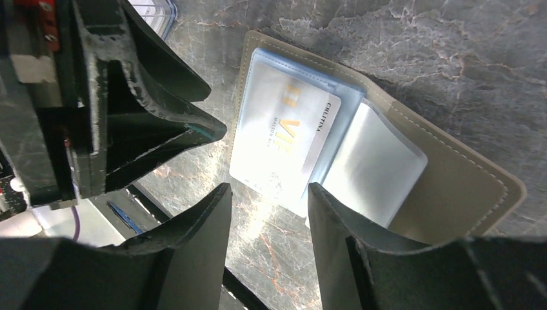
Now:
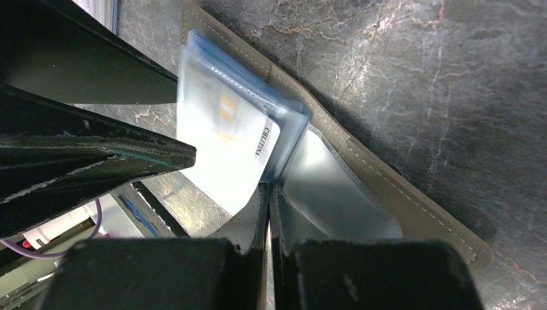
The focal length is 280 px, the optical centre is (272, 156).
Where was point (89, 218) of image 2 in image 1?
[42, 232]
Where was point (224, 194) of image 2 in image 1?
[267, 192]
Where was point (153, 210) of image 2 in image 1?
[151, 215]
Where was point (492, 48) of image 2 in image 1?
[490, 96]
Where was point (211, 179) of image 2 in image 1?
[256, 179]
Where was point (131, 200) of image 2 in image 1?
[123, 207]
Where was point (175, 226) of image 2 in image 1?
hidden
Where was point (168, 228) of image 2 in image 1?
hidden
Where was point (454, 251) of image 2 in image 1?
on the gripper
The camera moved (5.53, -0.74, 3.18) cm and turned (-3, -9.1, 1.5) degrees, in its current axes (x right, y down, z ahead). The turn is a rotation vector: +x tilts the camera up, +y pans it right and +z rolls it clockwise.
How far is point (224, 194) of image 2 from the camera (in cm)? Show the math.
Match in image 1: (267, 192)
Lens distortion: small
Without the rotation = (267, 192) rotated by (3, 9.1, -1.5) degrees = (312, 177)
Shift in x = 312 - 224 = 88 px
Pixels from centre = 312 - 272 = 40 px
Depth = (focal length * move right - pixels from centre * move ahead) / shift = (280 * 5.53 - 40 * 3.18) / 88 = (1548.4 - 127.2) / 88 = 1421.2 / 88 = 16.2 cm
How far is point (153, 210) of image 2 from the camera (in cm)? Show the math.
Match in image 1: (151, 215)
Lens distortion: small
Without the rotation = (151, 215) rotated by (3, 9.1, -1.5) degrees = (203, 200)
Shift in x = 203 - 153 = 50 px
Pixels from centre = 203 - 272 = -69 px
Depth = (focal length * move right - pixels from centre * move ahead) / shift = (280 * 5.53 - (-69) * 3.18) / 50 = (1548.4 - (-219.42)) / 50 = 1767.82 / 50 = 35.4 cm
